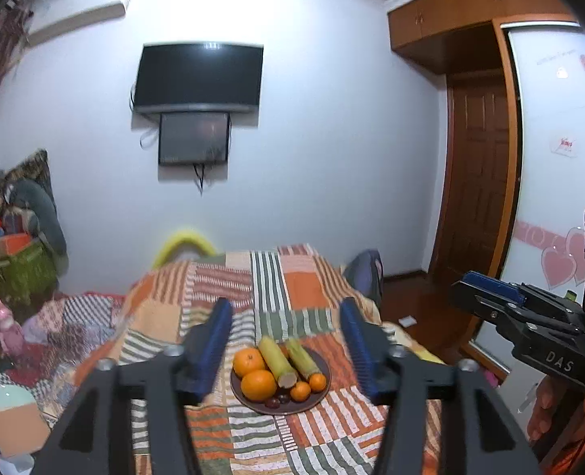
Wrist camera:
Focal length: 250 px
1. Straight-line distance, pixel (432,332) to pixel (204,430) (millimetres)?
1621
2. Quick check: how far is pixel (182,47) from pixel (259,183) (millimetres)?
967
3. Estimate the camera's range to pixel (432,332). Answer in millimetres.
1426
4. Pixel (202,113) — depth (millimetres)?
1148
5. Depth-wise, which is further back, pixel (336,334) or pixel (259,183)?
pixel (259,183)
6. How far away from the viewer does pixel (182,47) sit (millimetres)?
973
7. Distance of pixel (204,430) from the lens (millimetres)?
292
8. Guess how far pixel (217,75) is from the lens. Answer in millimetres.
1107
